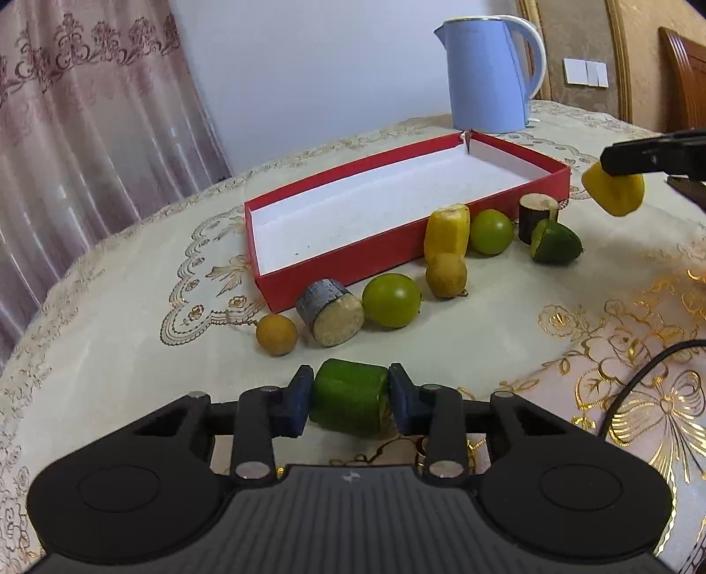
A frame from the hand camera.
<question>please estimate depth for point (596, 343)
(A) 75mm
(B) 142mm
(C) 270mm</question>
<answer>(B) 142mm</answer>
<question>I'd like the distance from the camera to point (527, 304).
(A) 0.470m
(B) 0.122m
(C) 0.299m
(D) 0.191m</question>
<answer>(D) 0.191m</answer>
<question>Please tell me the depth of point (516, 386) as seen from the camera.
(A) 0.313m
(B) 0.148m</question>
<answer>(B) 0.148m</answer>
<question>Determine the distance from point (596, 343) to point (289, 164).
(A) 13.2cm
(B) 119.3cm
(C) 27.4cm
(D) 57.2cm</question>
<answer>(D) 57.2cm</answer>
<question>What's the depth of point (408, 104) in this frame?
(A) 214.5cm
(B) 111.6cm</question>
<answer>(B) 111.6cm</answer>
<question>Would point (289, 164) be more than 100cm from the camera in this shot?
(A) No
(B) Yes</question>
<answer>(A) No</answer>
